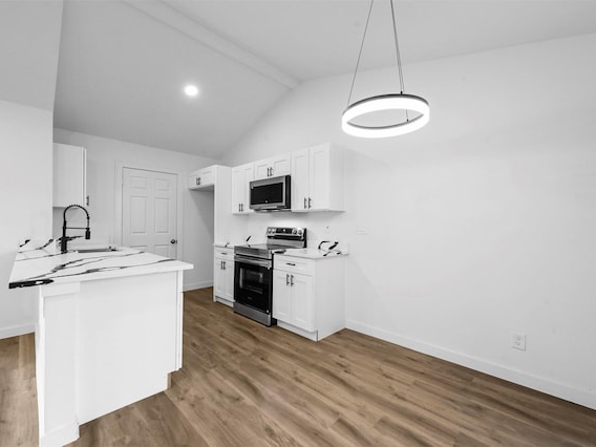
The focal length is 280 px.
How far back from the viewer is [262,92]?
4.28 meters

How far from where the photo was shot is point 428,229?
2.87 metres

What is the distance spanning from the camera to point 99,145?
437 centimetres

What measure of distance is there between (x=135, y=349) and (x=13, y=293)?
2434 mm

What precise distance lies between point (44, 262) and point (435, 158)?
342 cm

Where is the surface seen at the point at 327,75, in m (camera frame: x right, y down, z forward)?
(0.39, -1.96, 3.71)

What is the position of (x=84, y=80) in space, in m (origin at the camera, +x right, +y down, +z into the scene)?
(-2.57, -1.73, 3.40)

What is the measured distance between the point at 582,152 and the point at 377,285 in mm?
2085

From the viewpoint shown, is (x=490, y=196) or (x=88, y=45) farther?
(x=88, y=45)

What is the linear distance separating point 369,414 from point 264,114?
171 inches

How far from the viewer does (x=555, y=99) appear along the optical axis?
2.21 m

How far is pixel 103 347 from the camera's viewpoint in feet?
5.91

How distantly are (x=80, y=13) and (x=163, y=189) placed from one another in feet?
9.06

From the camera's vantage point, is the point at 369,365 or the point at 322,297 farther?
the point at 322,297

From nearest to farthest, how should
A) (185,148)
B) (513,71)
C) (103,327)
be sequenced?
(103,327) → (513,71) → (185,148)

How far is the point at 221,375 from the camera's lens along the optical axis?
7.81 feet

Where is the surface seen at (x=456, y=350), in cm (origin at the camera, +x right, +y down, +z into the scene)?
(151, 121, 268)

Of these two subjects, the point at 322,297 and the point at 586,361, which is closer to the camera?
the point at 586,361

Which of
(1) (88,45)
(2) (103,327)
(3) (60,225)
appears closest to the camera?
(2) (103,327)

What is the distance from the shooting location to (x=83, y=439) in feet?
5.36

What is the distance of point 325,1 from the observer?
2.32m

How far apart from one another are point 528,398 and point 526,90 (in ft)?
7.99

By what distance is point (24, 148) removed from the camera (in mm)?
3176
